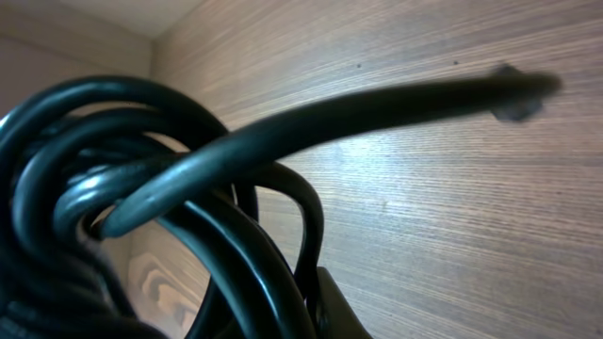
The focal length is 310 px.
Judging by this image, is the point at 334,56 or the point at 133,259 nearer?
the point at 334,56

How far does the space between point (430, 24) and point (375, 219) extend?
19.7 cm

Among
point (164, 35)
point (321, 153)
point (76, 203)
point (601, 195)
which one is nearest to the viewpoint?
point (76, 203)

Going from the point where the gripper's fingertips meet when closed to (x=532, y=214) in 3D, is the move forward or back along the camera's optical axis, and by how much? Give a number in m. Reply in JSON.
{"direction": "forward", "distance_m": 0.127}

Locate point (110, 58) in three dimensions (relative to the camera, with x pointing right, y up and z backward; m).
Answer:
(-0.476, 0.279, -0.768)

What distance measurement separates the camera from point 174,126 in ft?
0.254

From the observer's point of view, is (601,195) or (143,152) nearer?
(143,152)

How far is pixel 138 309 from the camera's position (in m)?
0.734

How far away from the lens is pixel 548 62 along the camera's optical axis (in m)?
0.223

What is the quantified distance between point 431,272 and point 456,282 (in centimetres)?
2.1

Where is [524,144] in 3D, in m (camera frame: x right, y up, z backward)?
(0.171, 0.018, -0.229)

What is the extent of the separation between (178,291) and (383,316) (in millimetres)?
450

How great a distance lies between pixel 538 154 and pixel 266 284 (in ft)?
0.796

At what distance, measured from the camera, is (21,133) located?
3.03 inches

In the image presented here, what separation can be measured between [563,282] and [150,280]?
740 millimetres

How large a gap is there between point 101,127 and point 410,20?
312 millimetres

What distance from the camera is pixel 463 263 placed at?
250 mm

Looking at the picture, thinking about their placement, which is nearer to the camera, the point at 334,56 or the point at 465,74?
the point at 465,74

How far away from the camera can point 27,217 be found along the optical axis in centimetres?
7.6

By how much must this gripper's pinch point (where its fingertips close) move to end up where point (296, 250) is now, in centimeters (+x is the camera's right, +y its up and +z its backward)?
(-0.2, -6.8, -28.7)

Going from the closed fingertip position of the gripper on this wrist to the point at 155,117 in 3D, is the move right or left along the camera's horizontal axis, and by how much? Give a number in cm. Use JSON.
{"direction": "left", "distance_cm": 3.5}

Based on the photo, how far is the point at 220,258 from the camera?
70mm

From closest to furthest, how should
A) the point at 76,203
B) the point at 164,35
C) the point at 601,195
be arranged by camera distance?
the point at 76,203 → the point at 601,195 → the point at 164,35

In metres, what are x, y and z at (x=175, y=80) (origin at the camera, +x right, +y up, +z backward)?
(-0.282, 0.203, -0.700)

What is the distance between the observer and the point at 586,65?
0.685ft

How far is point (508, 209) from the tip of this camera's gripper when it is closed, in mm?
212

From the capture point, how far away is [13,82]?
2.151ft
